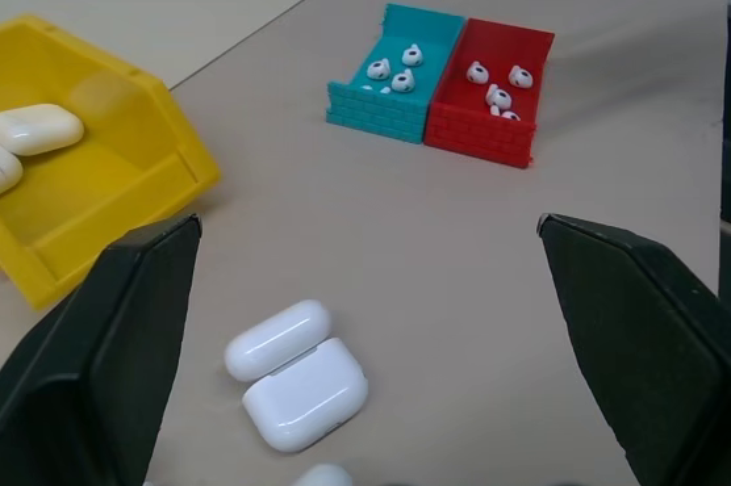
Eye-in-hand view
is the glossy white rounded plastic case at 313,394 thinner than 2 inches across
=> yes
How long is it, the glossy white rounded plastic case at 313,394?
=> about 1.9 inches
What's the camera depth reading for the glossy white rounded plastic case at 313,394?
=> about 8.1 inches
